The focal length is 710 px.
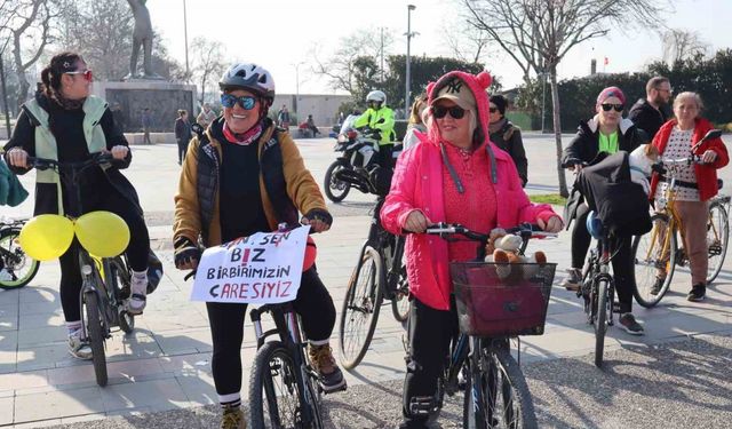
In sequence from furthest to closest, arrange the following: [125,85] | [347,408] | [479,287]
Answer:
[125,85], [347,408], [479,287]

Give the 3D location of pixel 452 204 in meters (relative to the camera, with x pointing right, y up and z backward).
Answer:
(0.40, 0.05, -3.25)

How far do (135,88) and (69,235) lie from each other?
1150 inches

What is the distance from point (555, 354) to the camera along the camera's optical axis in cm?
515

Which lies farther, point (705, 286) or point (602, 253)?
point (705, 286)

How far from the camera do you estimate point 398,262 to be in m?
4.97

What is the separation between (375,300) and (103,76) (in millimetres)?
59429

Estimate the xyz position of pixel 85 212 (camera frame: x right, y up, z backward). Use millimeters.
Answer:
(-1913, 16, -4824)

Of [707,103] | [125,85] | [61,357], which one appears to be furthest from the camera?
[707,103]

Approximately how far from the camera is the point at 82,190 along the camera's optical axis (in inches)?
188

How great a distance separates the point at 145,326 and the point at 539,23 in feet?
39.7

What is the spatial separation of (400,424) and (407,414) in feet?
0.37

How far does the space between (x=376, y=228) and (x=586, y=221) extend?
1.77m

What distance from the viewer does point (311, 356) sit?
12.4ft

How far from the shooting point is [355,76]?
5178cm

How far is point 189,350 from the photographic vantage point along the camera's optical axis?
5.12 metres

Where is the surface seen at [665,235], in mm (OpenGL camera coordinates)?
(2724, -187, -6449)

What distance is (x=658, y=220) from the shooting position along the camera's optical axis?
6.40 metres

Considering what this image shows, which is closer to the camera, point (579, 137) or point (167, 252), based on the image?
point (579, 137)

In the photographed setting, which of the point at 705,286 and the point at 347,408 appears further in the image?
the point at 705,286

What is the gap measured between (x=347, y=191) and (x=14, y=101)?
7655cm

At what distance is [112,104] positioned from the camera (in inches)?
1195

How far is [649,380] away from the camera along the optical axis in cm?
465
